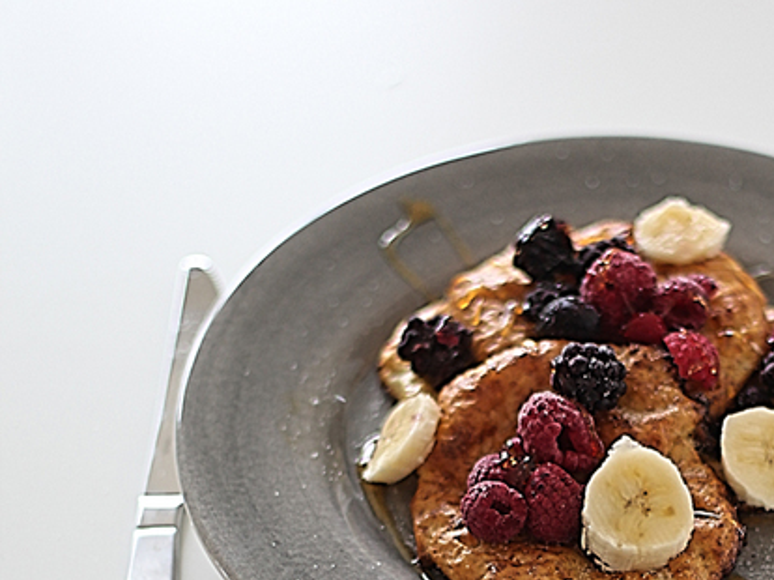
What's the camera's distance to the golden brown pancake seen at (509, 324)? Report lengths in millimeters. No need to be exact. Leave out the unit.
742
Can you tell how far the surface at (372, 412) is from the camera? Report lengths in millimeters. No need to be exact. Leave out the unit.
738
Work out how much farther the surface at (62, 167) lies from the camera than the surface at (531, 373) does. Report lengths in millimeters. No need to be exact. Leave out the unit.
169
Tell me if the banana slice seen at (636, 509) is beyond 400 millimetres from the camera.
Yep
is the surface at (507, 521) closer than 1000 millimetres to the camera
Yep
